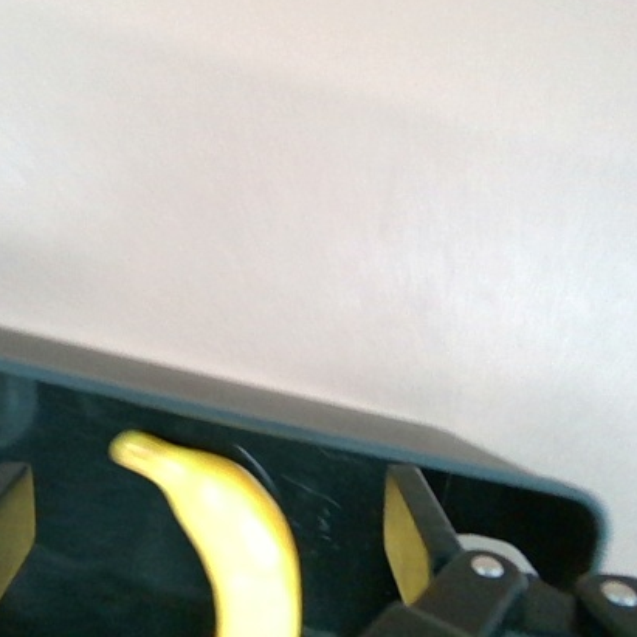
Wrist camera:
distance gripper fingertips→the banana at pixel (233, 535) (centimeters)? A rough figure will do.
Answer: 10 cm.
